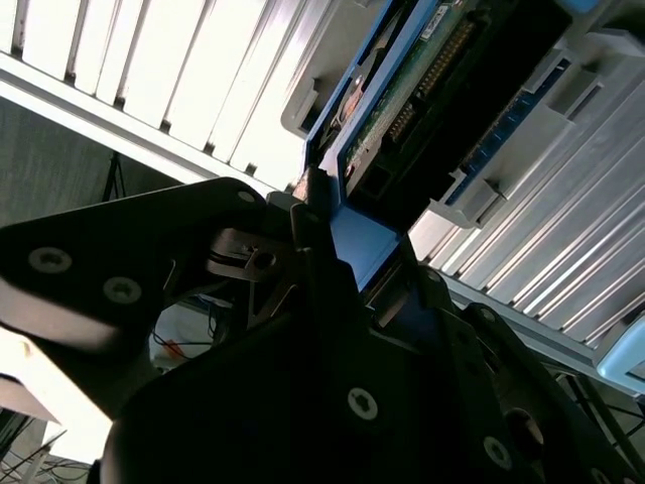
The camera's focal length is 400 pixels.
From where the picture was taken, the disk @ (403,96) is about 4.8 in away.
From the lens, point (470,183) is about 13.0 in away.
The depth at point (562,400) is 3.7 in.
Taking depth into account, point (470,183) and the disk @ (403,96) are 9.0 in apart.
